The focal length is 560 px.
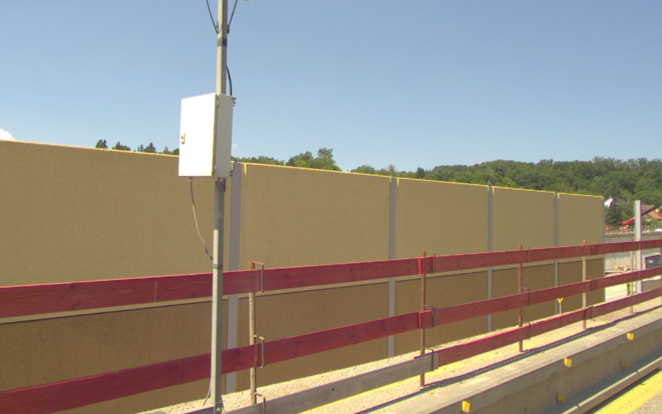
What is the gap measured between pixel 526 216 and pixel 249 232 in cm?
1196

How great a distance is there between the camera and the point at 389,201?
1402 centimetres

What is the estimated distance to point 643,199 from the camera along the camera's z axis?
1158 inches

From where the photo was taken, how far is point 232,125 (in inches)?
112

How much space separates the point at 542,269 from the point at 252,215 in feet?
42.7

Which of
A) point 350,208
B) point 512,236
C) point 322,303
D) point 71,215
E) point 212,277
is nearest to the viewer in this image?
point 71,215

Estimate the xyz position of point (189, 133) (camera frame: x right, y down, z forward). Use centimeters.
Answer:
(-75, -38, 291)

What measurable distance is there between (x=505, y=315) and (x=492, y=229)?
2652mm

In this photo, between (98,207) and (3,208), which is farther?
(98,207)

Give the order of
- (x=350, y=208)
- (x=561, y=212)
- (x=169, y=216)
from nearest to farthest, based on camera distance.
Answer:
(x=169, y=216) < (x=350, y=208) < (x=561, y=212)

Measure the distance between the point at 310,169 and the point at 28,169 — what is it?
5880 mm

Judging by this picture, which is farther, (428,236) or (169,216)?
(428,236)

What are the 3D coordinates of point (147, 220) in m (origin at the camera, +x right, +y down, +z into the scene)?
(-3.02, 0.22, 8.97)

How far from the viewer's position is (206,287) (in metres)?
9.79

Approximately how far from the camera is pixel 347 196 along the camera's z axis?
1281cm

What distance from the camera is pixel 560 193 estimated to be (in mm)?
21743

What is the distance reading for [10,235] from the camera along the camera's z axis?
23.9ft

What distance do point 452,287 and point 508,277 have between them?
133 inches

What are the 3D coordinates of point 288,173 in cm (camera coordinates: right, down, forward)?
(-87, -65, 1147)

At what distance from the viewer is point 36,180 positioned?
757 centimetres

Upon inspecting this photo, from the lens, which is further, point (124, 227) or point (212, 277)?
point (212, 277)

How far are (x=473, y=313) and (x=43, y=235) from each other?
12.5 metres

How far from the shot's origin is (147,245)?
8.94m
